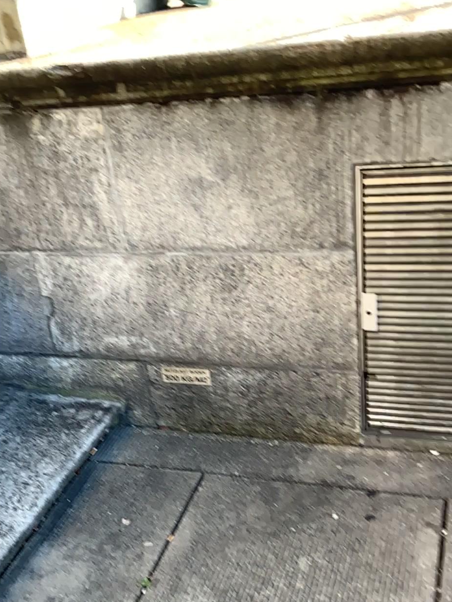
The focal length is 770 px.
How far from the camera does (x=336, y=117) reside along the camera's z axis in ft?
6.92

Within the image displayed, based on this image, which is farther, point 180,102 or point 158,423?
point 158,423

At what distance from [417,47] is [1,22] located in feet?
4.05

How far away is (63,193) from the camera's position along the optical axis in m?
2.49

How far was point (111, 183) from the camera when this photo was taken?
2.42 meters

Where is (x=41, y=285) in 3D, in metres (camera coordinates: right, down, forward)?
(-0.65, -0.06, 2.69)

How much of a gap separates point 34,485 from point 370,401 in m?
1.09

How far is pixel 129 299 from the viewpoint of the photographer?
8.50ft

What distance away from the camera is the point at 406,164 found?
6.93ft

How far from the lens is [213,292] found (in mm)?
2473

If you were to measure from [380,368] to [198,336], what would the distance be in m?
0.60

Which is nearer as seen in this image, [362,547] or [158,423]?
[362,547]

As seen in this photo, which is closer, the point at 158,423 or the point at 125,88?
the point at 125,88

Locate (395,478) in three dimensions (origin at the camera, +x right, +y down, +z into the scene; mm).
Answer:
(526, 552, 2406)

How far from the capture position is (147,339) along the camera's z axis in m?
2.64

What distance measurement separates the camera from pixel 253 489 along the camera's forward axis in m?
2.43

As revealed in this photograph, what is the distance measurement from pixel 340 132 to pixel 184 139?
1.51 ft

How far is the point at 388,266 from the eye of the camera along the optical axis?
7.39 feet

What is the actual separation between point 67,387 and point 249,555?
1.02 m

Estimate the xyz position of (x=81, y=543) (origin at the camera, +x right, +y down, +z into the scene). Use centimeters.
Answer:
(-43, 73, 226)

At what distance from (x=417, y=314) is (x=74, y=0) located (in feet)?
4.79
